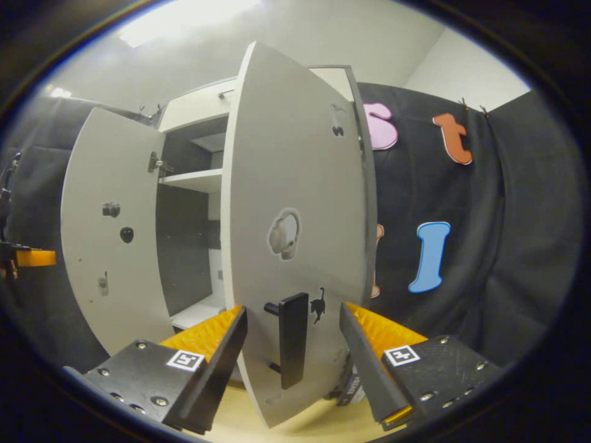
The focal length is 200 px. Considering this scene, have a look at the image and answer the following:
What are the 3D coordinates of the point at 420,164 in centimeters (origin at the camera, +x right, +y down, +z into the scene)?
(45.0, -23.4, 58.6)

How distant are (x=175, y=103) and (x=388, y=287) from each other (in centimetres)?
98.5

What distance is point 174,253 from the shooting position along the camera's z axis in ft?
1.664

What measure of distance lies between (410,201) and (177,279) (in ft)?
2.653

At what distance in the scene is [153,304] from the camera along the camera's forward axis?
0.375 meters

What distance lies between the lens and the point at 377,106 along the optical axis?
24.28 inches

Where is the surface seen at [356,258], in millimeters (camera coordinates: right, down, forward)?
(98, 67, 301)

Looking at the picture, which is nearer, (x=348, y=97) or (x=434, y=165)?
(x=348, y=97)

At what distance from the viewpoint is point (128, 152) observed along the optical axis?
306 mm

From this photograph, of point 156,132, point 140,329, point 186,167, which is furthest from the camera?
point 186,167

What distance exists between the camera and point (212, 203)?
2.327 feet

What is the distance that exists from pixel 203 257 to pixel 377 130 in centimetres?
83.8

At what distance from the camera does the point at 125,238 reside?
1.050 ft

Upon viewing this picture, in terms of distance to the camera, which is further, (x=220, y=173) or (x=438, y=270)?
(x=438, y=270)

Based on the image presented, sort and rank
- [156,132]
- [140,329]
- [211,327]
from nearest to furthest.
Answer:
[211,327]
[140,329]
[156,132]

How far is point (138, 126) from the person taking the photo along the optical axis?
312mm

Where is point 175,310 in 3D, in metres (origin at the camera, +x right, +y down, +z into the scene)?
(-0.366, 0.307, 0.466)

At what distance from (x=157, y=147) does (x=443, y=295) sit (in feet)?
3.632

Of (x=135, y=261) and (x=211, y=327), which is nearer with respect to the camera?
(x=211, y=327)

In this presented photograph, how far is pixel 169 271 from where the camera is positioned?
0.473 meters

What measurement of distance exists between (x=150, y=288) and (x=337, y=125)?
576 mm

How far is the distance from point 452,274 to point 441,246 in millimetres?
149

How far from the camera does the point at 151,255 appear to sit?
40.3 cm
